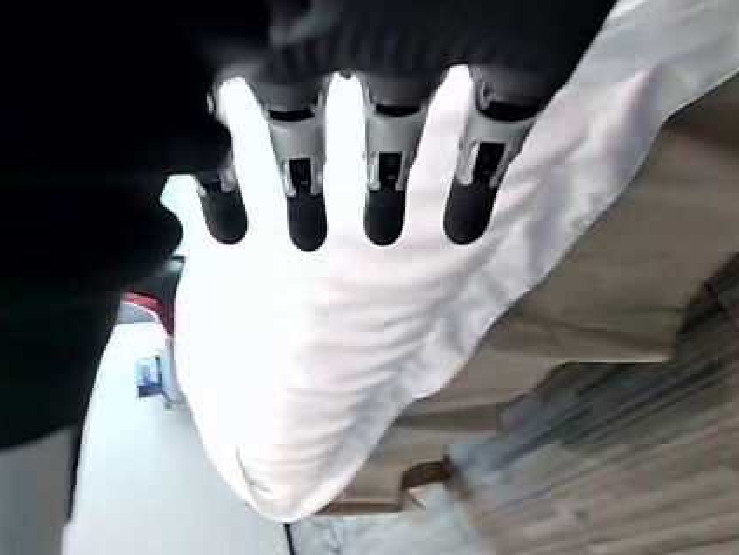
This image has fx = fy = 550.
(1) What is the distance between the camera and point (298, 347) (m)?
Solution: 0.470 metres
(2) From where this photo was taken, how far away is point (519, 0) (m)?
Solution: 0.079 metres
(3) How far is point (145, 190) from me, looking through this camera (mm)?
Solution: 64 millimetres
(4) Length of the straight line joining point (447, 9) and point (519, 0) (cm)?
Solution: 0.9 centimetres
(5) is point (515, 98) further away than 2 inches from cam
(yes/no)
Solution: yes
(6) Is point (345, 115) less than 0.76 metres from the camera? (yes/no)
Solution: yes
